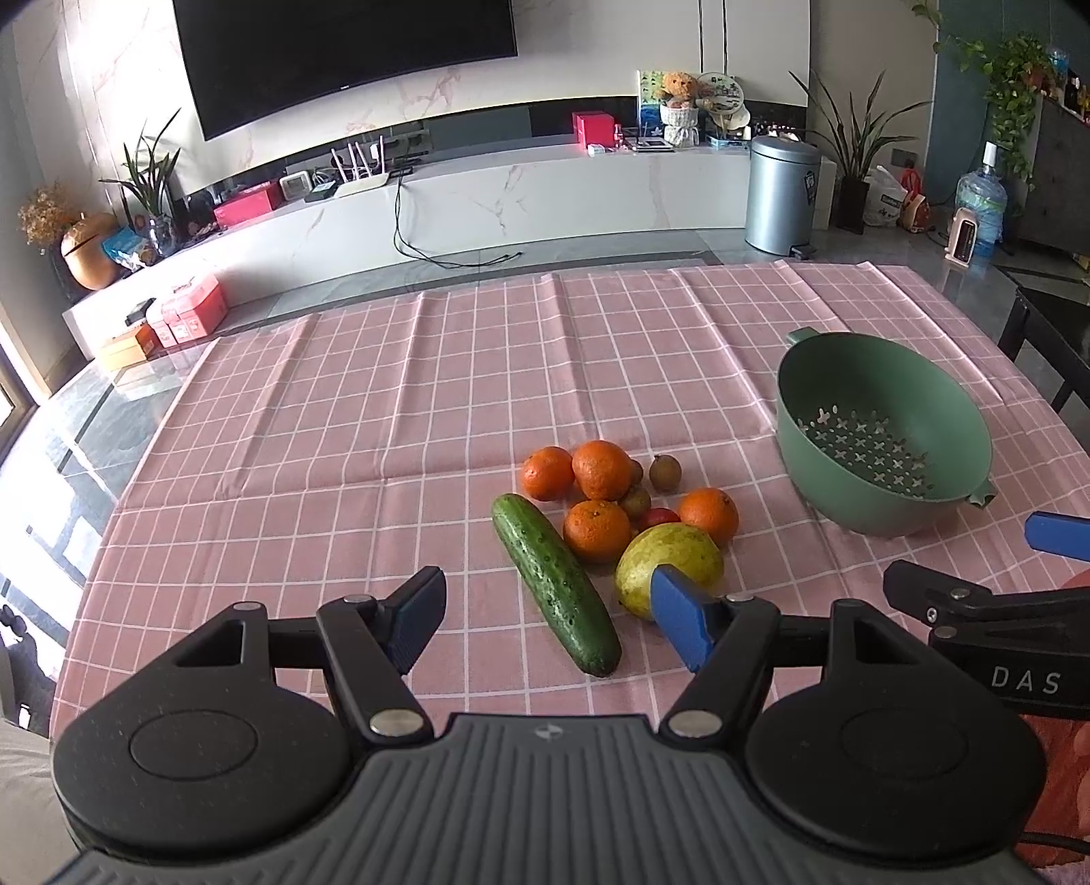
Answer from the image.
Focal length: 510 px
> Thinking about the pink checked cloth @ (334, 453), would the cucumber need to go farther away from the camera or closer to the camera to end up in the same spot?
Farther.
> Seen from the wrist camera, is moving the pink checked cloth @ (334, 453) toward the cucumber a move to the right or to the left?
Right.
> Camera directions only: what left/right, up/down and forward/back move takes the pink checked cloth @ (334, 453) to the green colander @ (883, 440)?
20.5 inches to the right; 0.5 inches up; 2.3 inches back.
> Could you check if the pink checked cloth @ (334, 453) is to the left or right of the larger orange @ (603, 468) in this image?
Left.
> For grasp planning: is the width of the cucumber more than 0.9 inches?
Yes.
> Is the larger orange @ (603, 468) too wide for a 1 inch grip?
Yes.
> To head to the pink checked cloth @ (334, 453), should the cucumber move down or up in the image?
Up.
